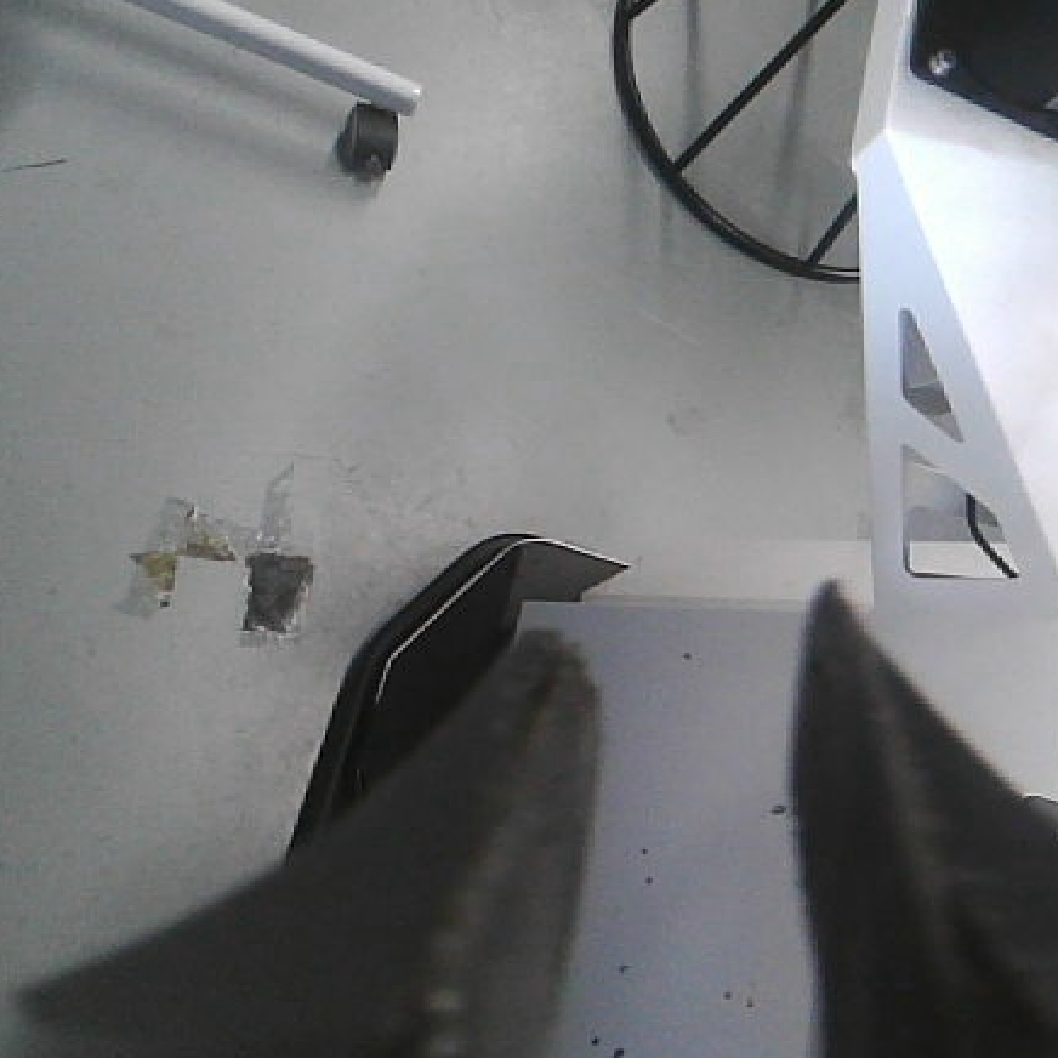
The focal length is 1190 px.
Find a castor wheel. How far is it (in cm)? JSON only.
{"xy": [370, 139], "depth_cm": 110.5}
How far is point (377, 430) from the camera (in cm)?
106.6
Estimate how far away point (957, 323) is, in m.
0.43
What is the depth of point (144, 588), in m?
0.95
